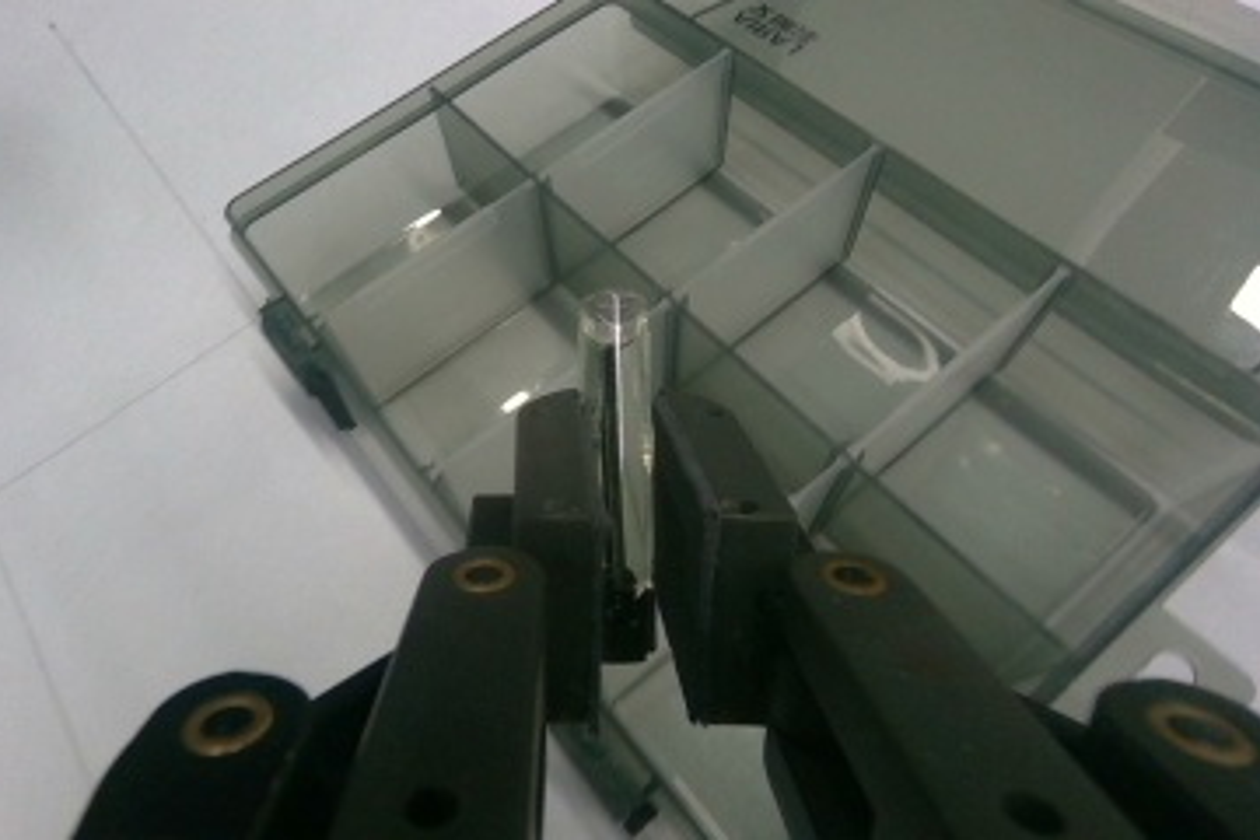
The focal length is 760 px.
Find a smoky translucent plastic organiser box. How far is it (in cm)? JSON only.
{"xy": [1009, 442], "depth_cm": 17.9}
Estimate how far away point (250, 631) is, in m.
0.18
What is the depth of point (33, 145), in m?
0.28
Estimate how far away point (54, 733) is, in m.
0.18
